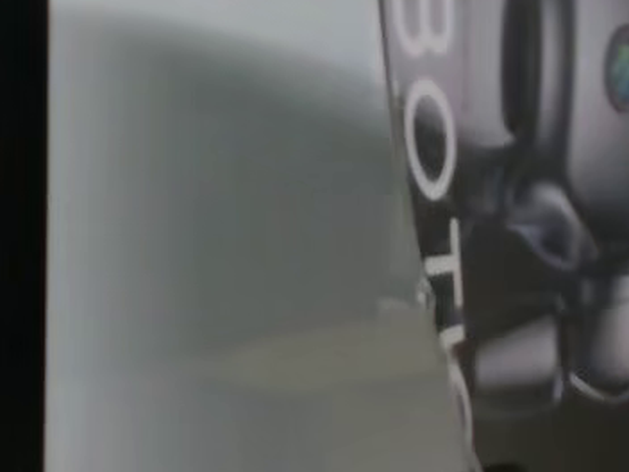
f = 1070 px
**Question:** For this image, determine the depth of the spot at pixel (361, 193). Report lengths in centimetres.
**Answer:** 29.0

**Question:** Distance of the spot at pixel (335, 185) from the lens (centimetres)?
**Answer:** 28.2

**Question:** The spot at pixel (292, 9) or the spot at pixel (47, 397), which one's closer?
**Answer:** spot at pixel (47, 397)

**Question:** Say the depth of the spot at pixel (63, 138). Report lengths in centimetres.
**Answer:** 22.3

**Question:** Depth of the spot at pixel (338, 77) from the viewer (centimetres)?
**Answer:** 27.9

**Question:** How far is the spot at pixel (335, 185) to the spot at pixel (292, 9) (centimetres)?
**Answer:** 4.6

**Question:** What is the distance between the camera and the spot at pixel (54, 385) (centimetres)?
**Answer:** 22.7

